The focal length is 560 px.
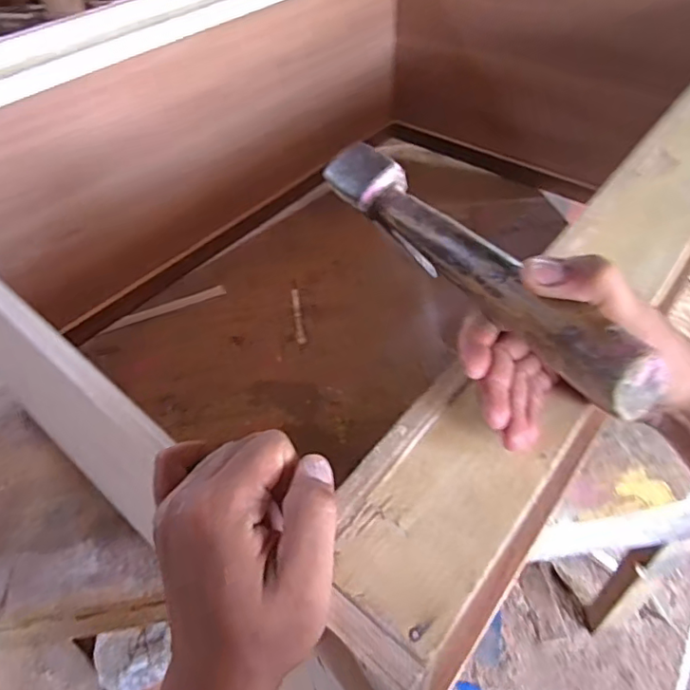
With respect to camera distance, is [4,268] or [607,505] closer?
[607,505]

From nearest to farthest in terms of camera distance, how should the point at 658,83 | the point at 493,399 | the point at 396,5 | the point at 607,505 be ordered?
the point at 493,399 → the point at 607,505 → the point at 658,83 → the point at 396,5

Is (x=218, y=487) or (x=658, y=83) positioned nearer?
(x=218, y=487)

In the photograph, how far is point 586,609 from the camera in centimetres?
135.6

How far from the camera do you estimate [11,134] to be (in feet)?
2.738

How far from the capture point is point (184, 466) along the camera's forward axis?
0.323 metres

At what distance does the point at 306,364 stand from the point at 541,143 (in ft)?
2.547

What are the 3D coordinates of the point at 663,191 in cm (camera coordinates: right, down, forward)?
(28.3, -13.9, 49.3)

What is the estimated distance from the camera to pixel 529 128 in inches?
50.47

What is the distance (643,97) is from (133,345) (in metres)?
1.068

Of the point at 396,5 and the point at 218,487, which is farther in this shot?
the point at 396,5

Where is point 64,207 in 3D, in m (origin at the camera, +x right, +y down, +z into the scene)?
(-0.478, -0.237, 0.914)

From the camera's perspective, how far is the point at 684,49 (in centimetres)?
91.4

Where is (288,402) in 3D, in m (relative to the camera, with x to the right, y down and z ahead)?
(-0.098, 0.093, 0.950)

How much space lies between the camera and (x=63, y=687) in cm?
129.6

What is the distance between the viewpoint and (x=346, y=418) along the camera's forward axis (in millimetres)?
925

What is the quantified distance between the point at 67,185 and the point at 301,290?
1.561ft

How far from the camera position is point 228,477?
0.278 metres

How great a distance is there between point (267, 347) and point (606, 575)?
1008mm

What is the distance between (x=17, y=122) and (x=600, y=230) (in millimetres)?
857

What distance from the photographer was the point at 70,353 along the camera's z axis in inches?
15.70

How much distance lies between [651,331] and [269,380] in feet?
2.548

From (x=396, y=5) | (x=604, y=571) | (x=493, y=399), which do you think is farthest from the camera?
(x=604, y=571)
